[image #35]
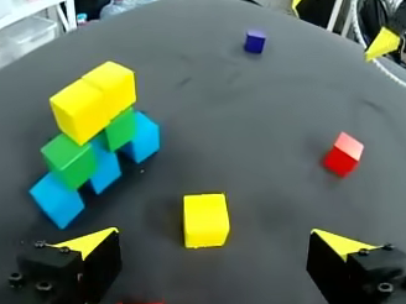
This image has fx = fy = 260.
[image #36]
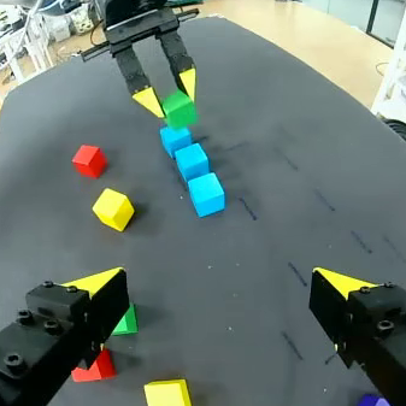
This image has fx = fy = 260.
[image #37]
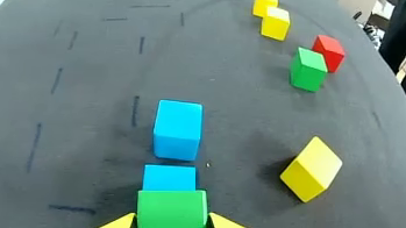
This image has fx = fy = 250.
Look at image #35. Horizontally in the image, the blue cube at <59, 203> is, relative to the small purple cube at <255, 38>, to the left.
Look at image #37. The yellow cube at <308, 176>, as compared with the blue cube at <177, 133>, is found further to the right in the image.
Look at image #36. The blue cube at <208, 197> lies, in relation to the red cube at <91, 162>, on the right side of it in the image.
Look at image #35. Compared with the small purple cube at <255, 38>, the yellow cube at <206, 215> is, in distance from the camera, closer.
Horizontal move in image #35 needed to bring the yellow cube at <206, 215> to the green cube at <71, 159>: left.
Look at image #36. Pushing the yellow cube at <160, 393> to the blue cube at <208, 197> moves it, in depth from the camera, farther
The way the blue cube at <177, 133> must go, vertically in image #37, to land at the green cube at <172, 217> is down.
